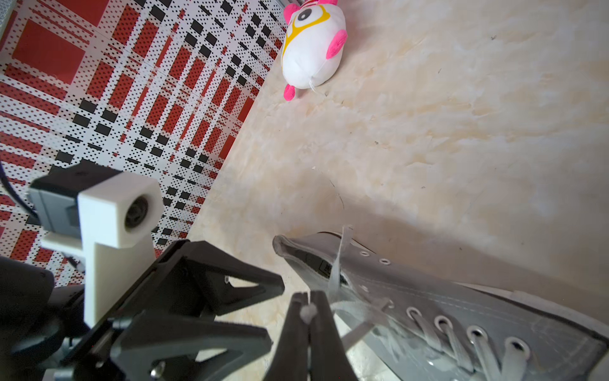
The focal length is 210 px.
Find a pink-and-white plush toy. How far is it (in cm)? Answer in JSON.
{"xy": [316, 33], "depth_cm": 30.2}
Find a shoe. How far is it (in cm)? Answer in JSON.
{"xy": [442, 330], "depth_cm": 12.1}
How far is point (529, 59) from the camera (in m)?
0.18
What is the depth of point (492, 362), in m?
0.11
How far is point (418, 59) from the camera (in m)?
0.26
